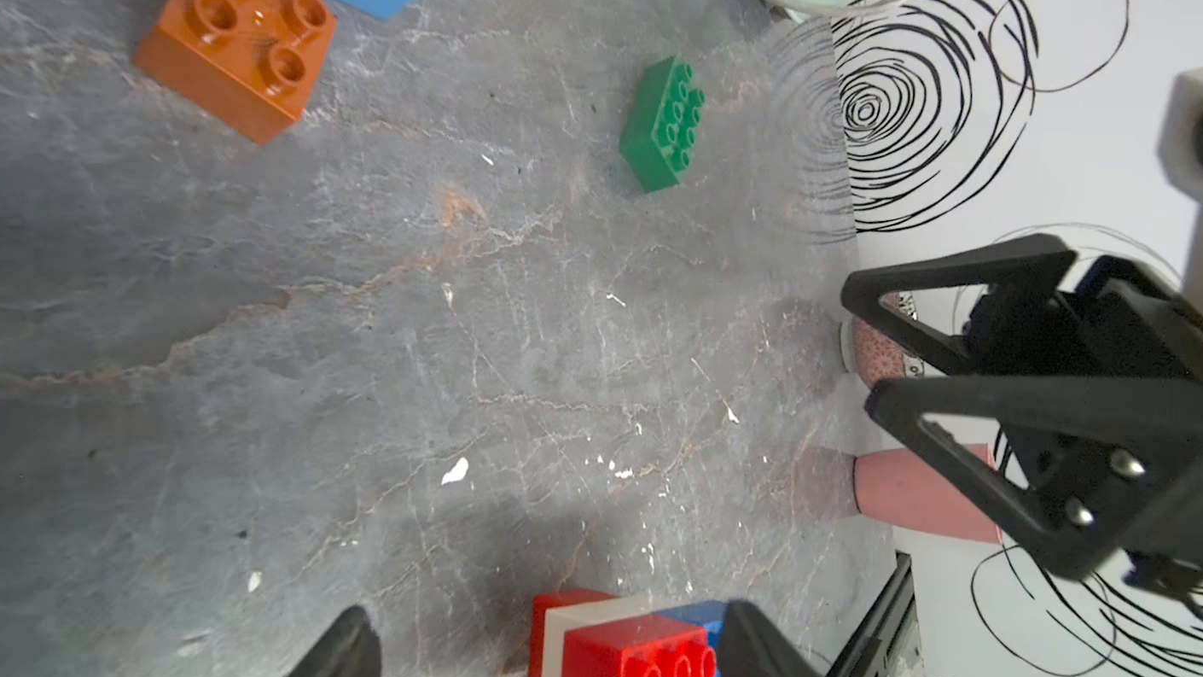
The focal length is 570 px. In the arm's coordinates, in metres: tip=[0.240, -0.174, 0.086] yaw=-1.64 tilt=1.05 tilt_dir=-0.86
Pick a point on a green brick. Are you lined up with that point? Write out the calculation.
Green brick: at (657, 140)
Where the gripper would land if lowered straight down: (303, 554)
Offset right in the image ≈ 0.159 m
Offset up in the image ≈ 0.155 m
Image right, in the arm's axes = (cos(yaw), sin(yaw)) = (cos(-1.64), sin(-1.64)) = (-0.069, -0.998)
Image up, in the arm's axes = (-sin(yaw), cos(yaw)) = (0.998, -0.069)
Move = offset right × image right + offset up × image up = 0.159 × (-0.069, -0.998) + 0.155 × (0.998, -0.069) = (0.144, -0.169) m
New position = tip + move = (0.240, -0.174) + (0.144, -0.169) = (0.384, -0.343) m
Distance to move = √(0.144² + (-0.169)²) = 0.222 m
Lined up (within 0.02 m)? 0.222 ≥ 0.02, so no
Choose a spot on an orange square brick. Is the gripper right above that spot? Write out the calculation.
Orange square brick: at (236, 48)
Where the gripper would land if lowered straight down: (303, 554)
Offset right in the image ≈ -0.033 m
Offset up in the image ≈ 0.108 m
Image right, in the arm's axes = (cos(yaw), sin(yaw)) = (cos(-1.64), sin(-1.64)) = (-0.069, -0.998)
Image up, in the arm's axes = (-sin(yaw), cos(yaw)) = (0.998, -0.069)
Move = offset right × image right + offset up × image up = -0.033 × (-0.069, -0.998) + 0.108 × (0.998, -0.069) = (0.110, 0.025) m
New position = tip + move = (0.240, -0.174) + (0.110, 0.025) = (0.350, -0.149) m
Distance to move = √(0.110² + 0.025²) = 0.113 m
Lined up (within 0.02 m)? 0.113 ≥ 0.02, so no
